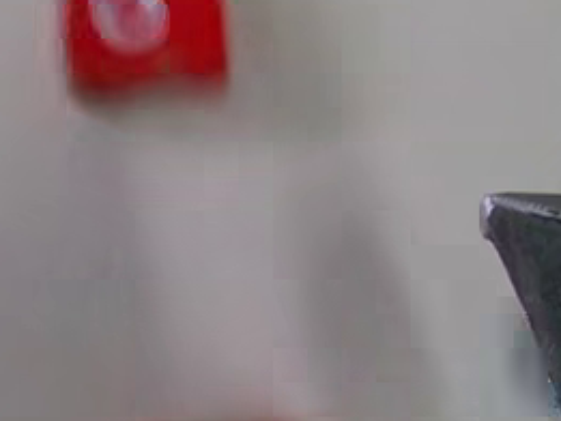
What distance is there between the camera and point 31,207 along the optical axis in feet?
0.484

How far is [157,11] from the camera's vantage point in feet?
0.495

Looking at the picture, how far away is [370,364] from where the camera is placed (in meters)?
0.141

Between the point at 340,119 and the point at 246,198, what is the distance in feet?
0.074

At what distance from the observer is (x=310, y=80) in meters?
0.158

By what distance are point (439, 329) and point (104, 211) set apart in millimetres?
60

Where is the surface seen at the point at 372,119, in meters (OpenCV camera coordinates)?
(0.016, -0.016, 0.158)

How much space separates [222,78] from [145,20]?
18 mm

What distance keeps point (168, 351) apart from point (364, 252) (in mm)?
37

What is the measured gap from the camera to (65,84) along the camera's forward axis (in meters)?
0.155

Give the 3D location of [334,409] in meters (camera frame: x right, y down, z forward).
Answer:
(0.008, 0.032, 0.138)

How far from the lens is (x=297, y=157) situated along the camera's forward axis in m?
0.154

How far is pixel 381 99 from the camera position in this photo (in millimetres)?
159

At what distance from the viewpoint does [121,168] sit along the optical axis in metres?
0.150

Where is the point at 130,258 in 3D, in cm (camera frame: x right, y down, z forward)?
(-2.6, 0.8, 14.6)

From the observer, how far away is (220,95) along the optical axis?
0.510ft
